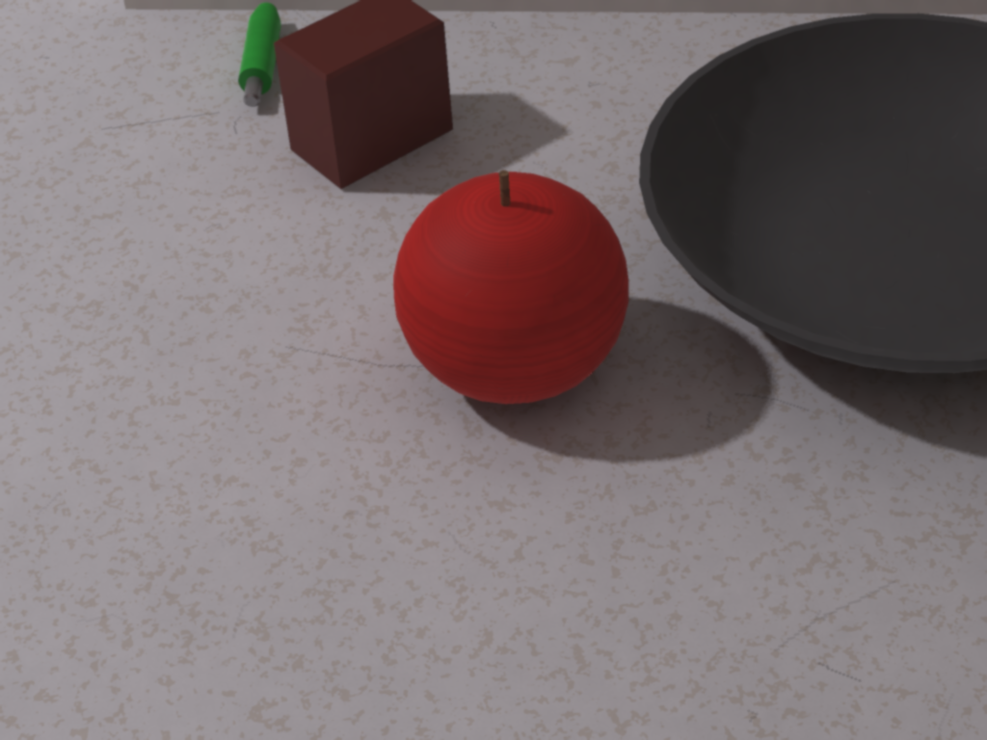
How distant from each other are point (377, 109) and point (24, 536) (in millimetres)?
175

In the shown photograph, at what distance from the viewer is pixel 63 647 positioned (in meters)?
0.488

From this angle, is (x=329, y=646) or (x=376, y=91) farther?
(x=376, y=91)

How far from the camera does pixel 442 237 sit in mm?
509

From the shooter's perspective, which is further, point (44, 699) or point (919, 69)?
point (919, 69)

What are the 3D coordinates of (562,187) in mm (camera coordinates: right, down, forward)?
(18, -48, 522)

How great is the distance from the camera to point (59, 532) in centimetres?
51.6

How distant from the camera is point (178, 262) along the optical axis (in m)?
0.592

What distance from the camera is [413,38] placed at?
0.597 m

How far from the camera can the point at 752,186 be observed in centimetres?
59.1

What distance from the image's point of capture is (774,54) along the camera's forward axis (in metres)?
0.603

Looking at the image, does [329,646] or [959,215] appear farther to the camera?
[959,215]

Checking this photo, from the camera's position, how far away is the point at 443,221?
0.513 m

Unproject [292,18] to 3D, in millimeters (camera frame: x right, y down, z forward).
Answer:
(-70, -122, 682)

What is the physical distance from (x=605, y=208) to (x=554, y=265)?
0.332 ft

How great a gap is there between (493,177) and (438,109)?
104mm

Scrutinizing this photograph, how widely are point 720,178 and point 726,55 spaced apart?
1.58 inches
